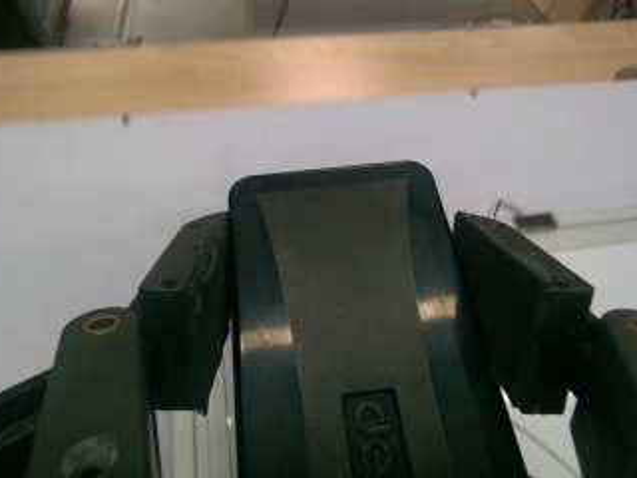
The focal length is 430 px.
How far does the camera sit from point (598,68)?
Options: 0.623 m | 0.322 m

0.322 m

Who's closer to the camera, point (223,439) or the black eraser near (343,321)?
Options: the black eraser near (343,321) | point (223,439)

the black eraser near (343,321)

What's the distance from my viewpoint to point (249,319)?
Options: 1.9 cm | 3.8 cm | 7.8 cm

7.8 cm

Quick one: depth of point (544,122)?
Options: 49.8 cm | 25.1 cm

25.1 cm

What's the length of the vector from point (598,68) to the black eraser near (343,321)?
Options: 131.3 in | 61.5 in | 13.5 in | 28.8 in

13.5 in

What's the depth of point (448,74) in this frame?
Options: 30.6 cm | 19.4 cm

30.6 cm

